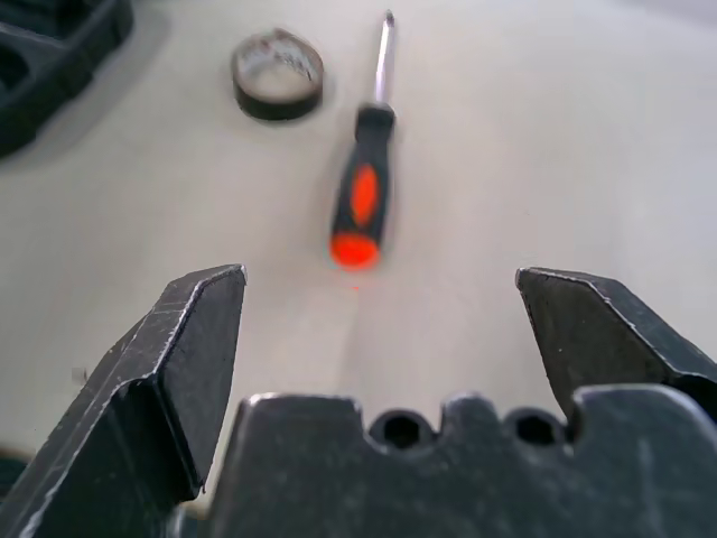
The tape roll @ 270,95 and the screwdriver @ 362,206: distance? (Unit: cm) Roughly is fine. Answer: 9 centimeters
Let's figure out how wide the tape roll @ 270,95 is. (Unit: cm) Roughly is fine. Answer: 5 centimeters
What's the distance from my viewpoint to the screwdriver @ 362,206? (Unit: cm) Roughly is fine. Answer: 20 centimeters
